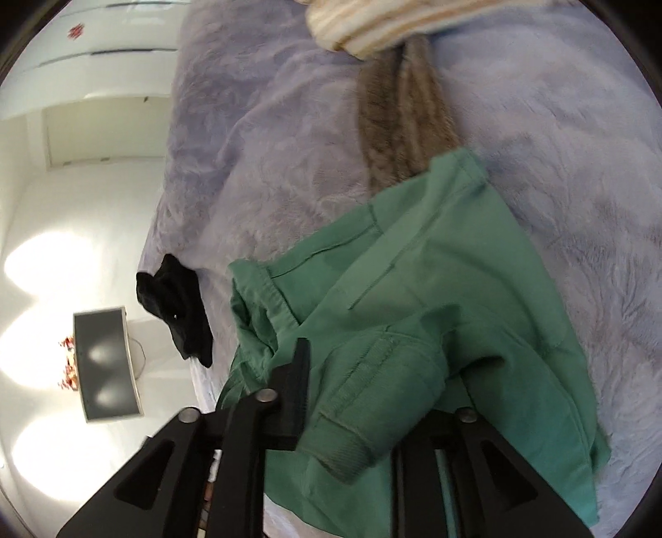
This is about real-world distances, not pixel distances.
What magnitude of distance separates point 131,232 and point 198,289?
1482mm

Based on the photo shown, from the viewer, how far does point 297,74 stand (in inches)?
8.16

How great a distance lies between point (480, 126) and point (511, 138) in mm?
19

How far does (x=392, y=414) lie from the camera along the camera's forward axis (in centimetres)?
6.2

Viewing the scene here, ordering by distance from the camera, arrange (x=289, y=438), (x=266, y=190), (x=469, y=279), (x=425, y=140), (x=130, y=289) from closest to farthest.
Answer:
1. (x=289, y=438)
2. (x=469, y=279)
3. (x=425, y=140)
4. (x=266, y=190)
5. (x=130, y=289)

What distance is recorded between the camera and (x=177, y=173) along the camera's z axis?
39.0 cm

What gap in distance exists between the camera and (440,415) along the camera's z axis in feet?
0.227

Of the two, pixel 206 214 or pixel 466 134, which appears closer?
pixel 466 134

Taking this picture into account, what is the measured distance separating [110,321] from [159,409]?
2.006ft

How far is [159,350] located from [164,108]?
1.774 meters

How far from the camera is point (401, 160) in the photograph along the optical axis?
5.54 inches

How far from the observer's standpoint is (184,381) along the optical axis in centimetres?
130.1

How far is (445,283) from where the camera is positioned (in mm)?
106

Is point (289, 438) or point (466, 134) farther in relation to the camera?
point (466, 134)

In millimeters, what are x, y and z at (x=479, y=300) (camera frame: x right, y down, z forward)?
(65, 8, 95)

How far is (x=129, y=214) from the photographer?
57.63 inches

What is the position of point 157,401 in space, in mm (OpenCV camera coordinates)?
(-1012, 713, 1137)

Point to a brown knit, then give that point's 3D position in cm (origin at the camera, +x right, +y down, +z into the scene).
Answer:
(401, 116), at (4.8, -10.6, 13.4)
